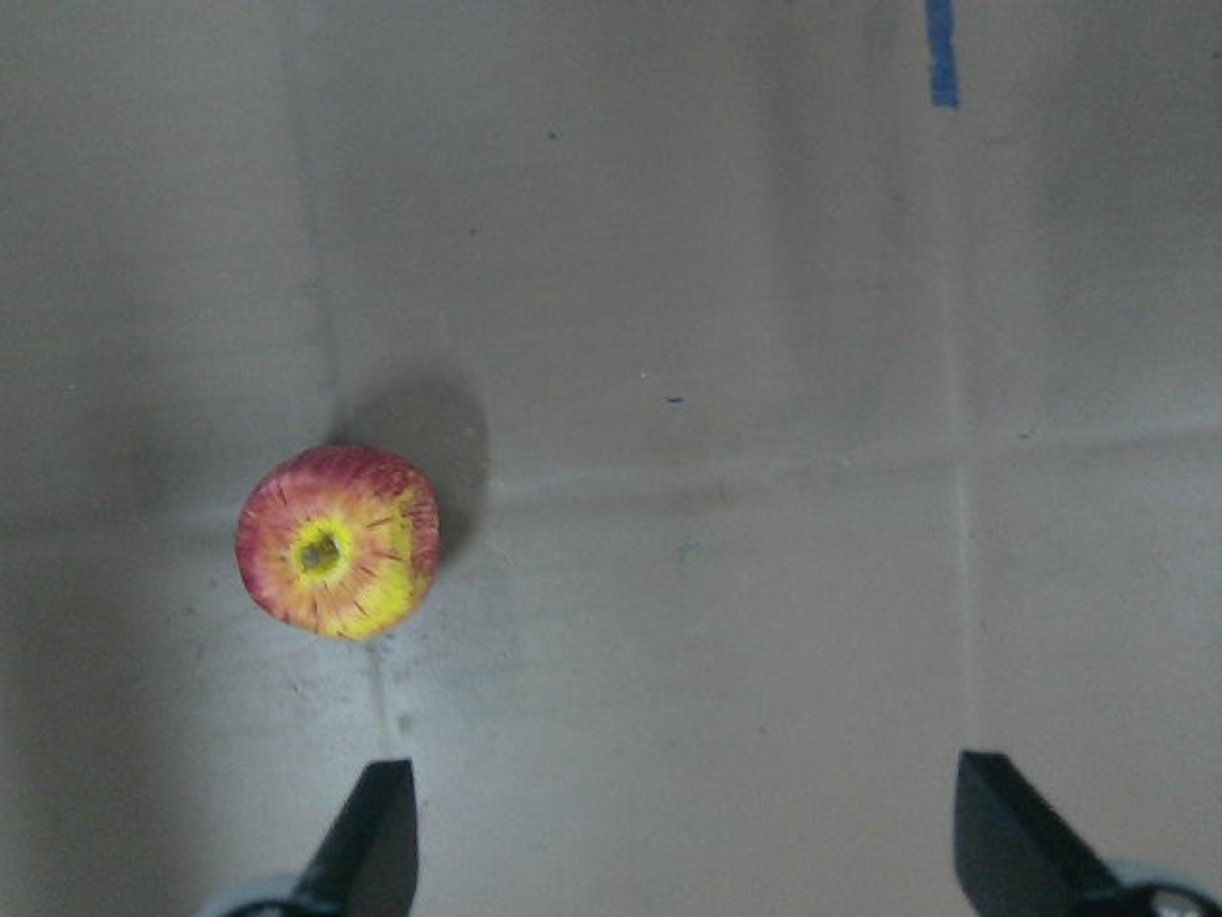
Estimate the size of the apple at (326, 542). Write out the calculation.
Actual size ≈ 7.0 cm
Endpoints: (235, 542), (438, 542)
Size in the image = 438 − 235 = 203 px
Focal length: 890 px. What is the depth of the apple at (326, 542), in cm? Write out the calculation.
Distance = focal length × actual size / size in the image = 890 × 7.0 / 203 = 30.7 cm
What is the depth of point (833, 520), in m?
0.359
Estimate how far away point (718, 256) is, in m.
0.347
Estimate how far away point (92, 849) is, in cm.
37.7
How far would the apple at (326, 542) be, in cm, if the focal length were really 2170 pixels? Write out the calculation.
Distance = focal length × actual size / size in the image = 2170 × 7.0 / 203 = 74.8 cm
